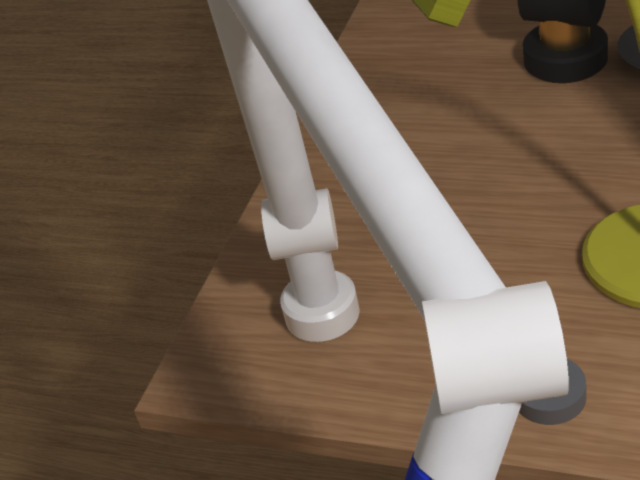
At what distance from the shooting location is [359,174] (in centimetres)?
58.9

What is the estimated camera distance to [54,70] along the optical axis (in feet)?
11.273

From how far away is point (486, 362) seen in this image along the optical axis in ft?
1.667

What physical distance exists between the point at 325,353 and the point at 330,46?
458 mm

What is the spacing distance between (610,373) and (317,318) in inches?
10.86

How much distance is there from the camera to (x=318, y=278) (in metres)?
1.021

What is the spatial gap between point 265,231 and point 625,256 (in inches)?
13.95

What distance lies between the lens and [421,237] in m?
0.554

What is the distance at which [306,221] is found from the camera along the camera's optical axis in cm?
97.2

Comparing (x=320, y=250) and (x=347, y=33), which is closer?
(x=320, y=250)

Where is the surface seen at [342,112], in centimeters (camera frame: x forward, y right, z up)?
(61.0, 1.3, 7.2)

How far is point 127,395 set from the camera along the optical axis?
2289 mm

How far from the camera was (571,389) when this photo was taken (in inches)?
36.71

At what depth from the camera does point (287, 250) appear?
38.88 inches

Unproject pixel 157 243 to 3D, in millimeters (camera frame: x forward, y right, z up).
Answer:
(2666, -403, -9)

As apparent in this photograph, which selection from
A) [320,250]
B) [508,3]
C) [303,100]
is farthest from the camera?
[508,3]

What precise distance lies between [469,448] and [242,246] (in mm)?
684

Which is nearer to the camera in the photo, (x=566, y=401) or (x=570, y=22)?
(x=566, y=401)

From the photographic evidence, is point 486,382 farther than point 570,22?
No

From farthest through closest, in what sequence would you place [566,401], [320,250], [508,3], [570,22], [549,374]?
[508,3] → [570,22] → [320,250] → [566,401] → [549,374]

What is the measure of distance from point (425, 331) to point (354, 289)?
3.18 inches

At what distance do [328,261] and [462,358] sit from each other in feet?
1.697

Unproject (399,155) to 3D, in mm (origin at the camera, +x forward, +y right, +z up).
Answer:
(589, 44, 46)
